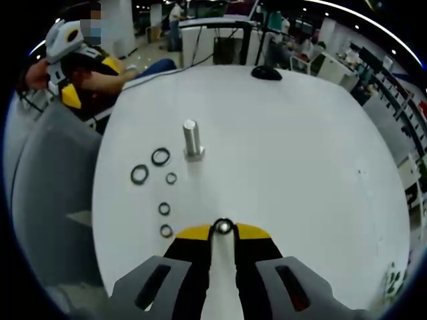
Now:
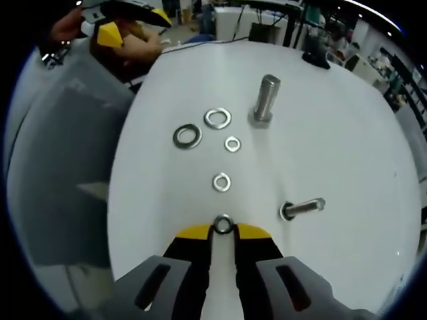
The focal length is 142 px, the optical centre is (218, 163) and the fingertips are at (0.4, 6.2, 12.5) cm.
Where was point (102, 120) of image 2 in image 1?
[79, 160]
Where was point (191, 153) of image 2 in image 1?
[144, 188]
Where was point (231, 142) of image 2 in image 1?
[170, 176]
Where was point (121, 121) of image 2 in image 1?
[94, 161]
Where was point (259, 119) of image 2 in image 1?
[192, 154]
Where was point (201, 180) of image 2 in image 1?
[151, 208]
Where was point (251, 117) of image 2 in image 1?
[185, 153]
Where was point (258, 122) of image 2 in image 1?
[191, 156]
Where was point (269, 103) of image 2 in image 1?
[196, 142]
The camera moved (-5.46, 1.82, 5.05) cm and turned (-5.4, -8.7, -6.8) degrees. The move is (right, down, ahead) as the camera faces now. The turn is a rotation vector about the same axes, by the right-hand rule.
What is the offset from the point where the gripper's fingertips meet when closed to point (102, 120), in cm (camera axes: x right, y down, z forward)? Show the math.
Match in image 1: (79, 160)
Lens distortion: too large to triangulate
Depth by eye ≈ 18.1 cm
Right of the camera ≈ -20.6 cm
Down from the camera ≈ -7.7 cm
From the fingertips = (right, down, depth) - fingertips = (-20.6, -7.7, 18.1) - (0.4, 6.2, 12.5) = (-21.0, -13.9, 5.6) cm
Would closing now pinch that exact spot? no
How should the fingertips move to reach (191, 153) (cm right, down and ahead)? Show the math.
Match in image 1: (144, 188)
Lens distortion: too large to triangulate
Depth by eye ≈ 16.0 cm
Right of the camera = (x - centre x) × depth / focal length = (191 - 218) × 16.0 / 142 = -3.0 cm
Down from the camera = (y - centre y) × depth / focal length = (153 - 163) × 16.0 / 142 = -1.1 cm
From the fingertips = (right, down, depth) - fingertips = (-3.0, -1.1, 16.0) - (0.4, 6.2, 12.5) = (-3.4, -7.3, 3.5) cm
Would closing now pinch that exact spot? no
